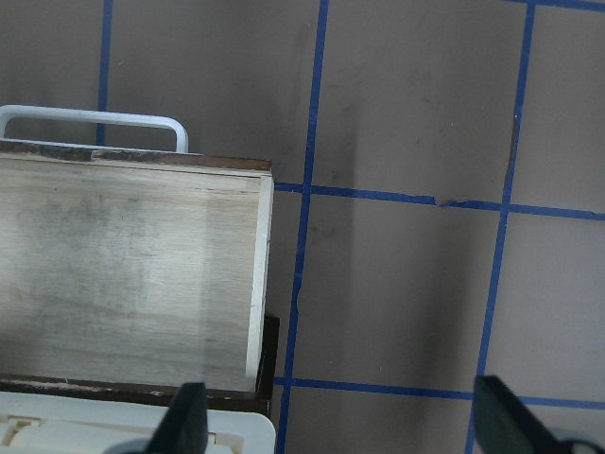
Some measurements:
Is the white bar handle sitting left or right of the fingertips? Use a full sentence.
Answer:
The white bar handle lies to the gripper's left.
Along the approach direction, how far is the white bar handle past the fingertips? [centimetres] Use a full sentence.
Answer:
The along-axis distance from the fingertips to the white bar handle works out to 22.6cm.
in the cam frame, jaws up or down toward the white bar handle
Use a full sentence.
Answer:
As shown by the wrist cam, the gripper reaches the white bar handle in aim by moving up.
